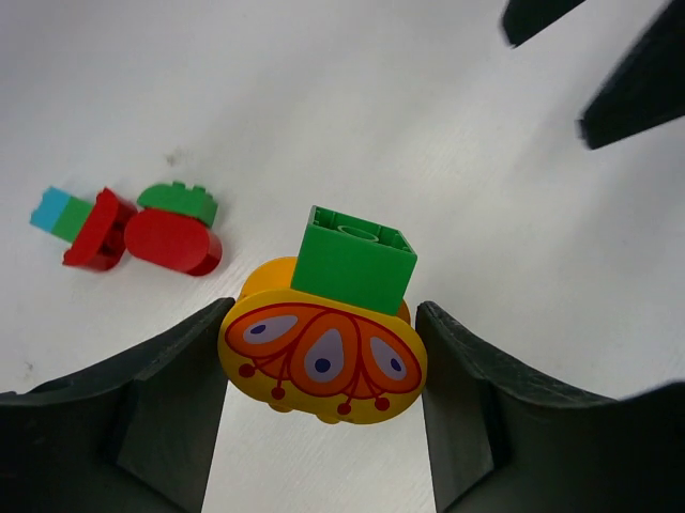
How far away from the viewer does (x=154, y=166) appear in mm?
337

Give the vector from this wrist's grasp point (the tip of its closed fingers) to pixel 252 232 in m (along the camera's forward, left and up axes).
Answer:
(0.175, 0.061, 0.041)

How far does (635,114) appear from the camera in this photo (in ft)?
0.38

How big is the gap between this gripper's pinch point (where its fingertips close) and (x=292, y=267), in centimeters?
2.4

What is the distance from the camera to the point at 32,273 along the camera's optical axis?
32.5 cm

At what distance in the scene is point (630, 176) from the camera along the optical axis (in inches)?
12.69

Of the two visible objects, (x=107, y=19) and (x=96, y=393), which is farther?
(x=107, y=19)

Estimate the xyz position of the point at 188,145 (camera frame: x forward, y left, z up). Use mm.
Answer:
(339, 122, 95)

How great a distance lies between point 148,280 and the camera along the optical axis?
32.1 cm

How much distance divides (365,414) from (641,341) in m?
0.28

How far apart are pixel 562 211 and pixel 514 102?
3.82 inches

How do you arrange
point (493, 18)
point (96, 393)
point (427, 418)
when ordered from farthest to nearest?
1. point (493, 18)
2. point (427, 418)
3. point (96, 393)

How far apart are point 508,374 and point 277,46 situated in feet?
1.15

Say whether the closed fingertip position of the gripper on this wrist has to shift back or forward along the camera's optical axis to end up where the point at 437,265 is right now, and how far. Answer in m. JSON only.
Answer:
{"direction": "forward", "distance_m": 0.166}

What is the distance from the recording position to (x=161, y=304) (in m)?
0.32

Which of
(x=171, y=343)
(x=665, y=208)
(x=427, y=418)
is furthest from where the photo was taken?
(x=665, y=208)

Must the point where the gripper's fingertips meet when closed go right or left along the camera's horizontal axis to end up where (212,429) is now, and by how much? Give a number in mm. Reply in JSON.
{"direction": "left", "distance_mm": 31}

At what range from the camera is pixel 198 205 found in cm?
29.8

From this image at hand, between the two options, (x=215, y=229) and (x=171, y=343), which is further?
(x=215, y=229)

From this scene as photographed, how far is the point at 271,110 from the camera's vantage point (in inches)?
13.49

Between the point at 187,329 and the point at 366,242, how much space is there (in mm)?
53

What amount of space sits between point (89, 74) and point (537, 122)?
0.38 m

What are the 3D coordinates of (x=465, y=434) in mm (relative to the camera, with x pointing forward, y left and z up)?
(89, -27, -37)

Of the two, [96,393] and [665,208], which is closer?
[96,393]

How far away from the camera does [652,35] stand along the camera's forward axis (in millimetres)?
105

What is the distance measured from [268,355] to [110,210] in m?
0.24

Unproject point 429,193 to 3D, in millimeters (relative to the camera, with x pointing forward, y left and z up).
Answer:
(325, -71, 54)
